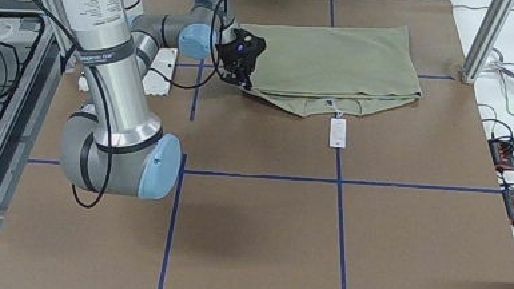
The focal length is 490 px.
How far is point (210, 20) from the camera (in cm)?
109.3
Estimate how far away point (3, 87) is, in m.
2.424
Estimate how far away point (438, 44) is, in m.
1.538
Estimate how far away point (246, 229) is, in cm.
115.2
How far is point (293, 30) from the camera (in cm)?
155.4
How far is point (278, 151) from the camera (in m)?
1.286
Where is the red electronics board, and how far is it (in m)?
(501, 150), 1.376 m
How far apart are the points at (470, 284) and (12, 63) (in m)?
2.335
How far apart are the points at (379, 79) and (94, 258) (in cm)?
93.5
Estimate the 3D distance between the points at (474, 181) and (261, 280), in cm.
60.2
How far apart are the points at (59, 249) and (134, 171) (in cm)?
40.9
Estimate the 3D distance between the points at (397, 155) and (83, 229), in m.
0.807
